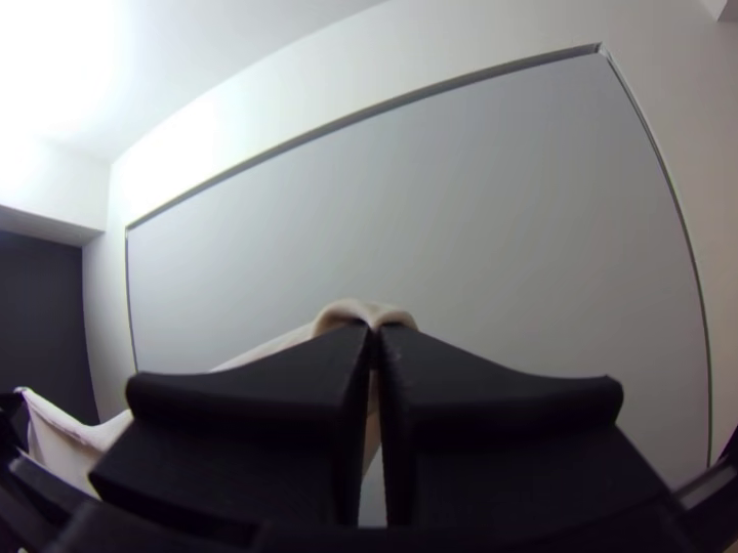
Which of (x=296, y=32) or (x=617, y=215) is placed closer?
(x=617, y=215)

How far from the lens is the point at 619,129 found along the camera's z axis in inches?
25.31

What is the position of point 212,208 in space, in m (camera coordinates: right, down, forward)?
(-0.518, -0.214, 1.069)

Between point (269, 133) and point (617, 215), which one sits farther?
point (269, 133)

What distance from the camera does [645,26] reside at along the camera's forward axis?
1.904 feet

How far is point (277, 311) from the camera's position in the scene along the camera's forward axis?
0.946 metres

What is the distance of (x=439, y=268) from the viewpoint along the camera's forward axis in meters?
0.796

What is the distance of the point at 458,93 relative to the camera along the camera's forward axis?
796 millimetres

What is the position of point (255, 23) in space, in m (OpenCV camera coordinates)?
(-0.371, -0.792, 0.862)

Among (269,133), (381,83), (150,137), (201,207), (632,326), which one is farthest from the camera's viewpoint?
(150,137)

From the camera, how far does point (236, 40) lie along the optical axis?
0.913 metres

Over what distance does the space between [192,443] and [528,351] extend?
0.785m

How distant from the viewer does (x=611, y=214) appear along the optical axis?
2.148 ft

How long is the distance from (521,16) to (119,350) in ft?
6.405

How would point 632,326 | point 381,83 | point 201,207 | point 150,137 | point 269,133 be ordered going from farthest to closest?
point 150,137 → point 201,207 → point 269,133 → point 381,83 → point 632,326

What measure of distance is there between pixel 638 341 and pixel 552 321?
0.740ft

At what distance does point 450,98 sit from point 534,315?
1.885 feet

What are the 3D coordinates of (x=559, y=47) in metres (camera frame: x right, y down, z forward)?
(0.509, -0.593, 0.686)

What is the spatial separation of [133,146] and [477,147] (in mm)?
1478

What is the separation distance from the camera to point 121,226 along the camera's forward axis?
1.289 m

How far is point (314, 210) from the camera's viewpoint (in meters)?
0.923

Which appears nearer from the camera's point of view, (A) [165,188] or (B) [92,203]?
(A) [165,188]

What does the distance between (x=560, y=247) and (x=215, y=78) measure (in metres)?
1.238
